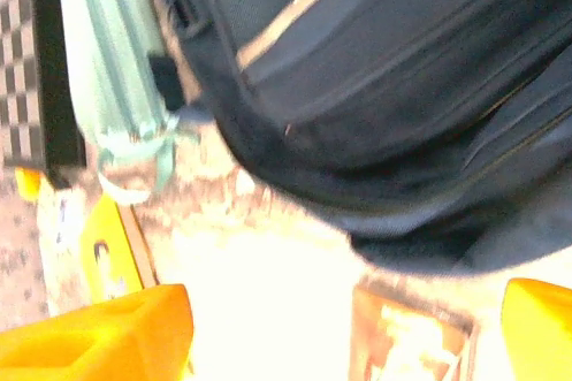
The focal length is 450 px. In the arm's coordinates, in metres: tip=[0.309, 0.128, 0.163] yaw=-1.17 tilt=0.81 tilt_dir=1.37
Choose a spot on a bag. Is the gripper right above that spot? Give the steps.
Bag: pixel (433, 31)
Where the gripper would land: (501, 229)
Error right in the image ~ -0.024 m
Error up in the image ~ 0.072 m
Image right, in the arm's axes = (cos(yaw), sin(yaw)) = (cos(-1.17), sin(-1.17)) = (0.390, -0.921)
Image up, in the arm's axes = (-sin(yaw), cos(yaw)) = (0.921, 0.390)
Move = error right * image right + error up * image up = -0.024 * (0.390, -0.921) + 0.072 * (0.921, 0.390) = (0.057, 0.050) m
New position = tip + move = (0.309, 0.128) + (0.057, 0.050) = (0.366, 0.178) m
Length of the move = sqrt(0.057**2 + 0.050**2) = 0.076 m
Lined up (within 0.02 m)? 0.076 >= 0.02, so no
